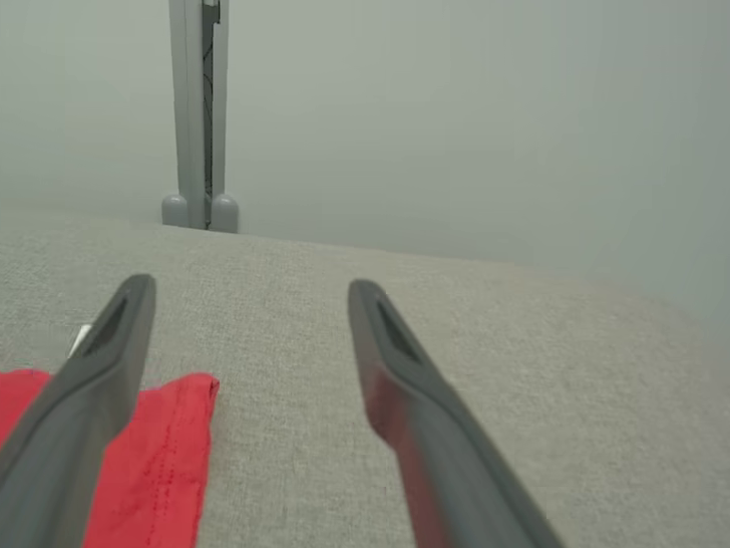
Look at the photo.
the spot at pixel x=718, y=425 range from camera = 0.31 meters.
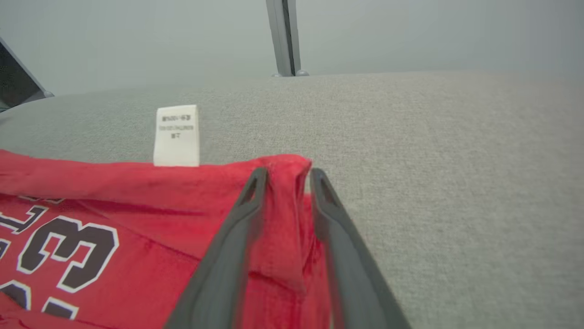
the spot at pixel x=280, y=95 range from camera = 0.28 meters.
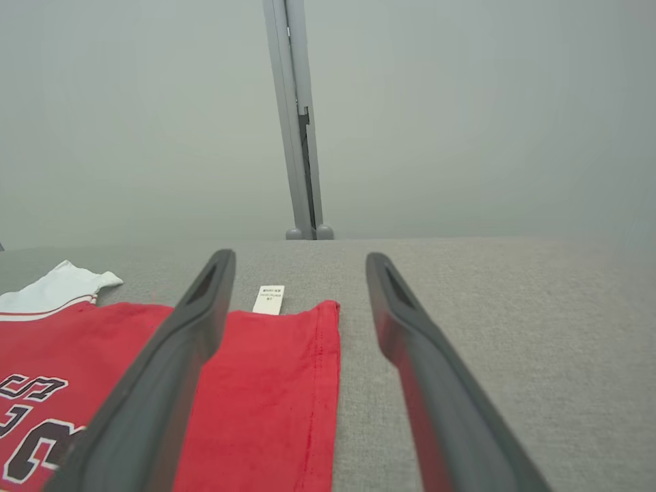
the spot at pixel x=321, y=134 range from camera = 0.67 meters.
